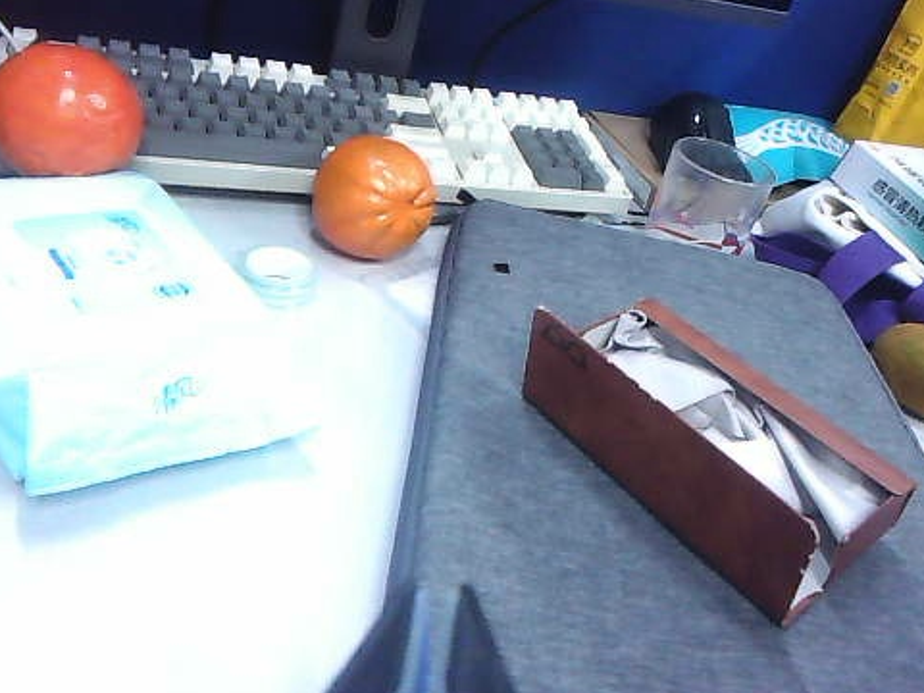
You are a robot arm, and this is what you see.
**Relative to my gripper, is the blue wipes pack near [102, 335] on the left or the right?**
left

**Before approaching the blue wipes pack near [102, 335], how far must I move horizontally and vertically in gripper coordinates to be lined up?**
16.8 cm left, 13.1 cm down

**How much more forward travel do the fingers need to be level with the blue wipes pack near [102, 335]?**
approx. 23.6 cm

